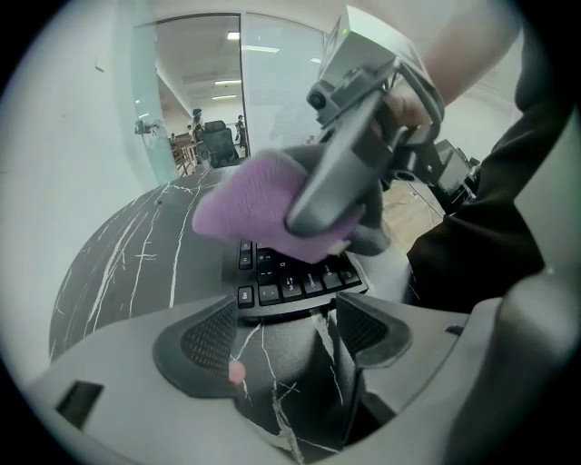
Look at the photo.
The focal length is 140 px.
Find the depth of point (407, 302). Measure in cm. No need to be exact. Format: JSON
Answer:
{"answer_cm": 11}
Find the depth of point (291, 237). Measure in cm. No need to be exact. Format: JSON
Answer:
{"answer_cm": 11}
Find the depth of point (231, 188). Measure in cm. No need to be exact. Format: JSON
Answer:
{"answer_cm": 10}
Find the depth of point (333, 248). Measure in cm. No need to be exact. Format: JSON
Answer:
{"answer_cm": 12}
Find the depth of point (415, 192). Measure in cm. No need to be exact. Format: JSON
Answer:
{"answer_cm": 221}
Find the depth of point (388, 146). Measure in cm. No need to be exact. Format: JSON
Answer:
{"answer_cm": 8}
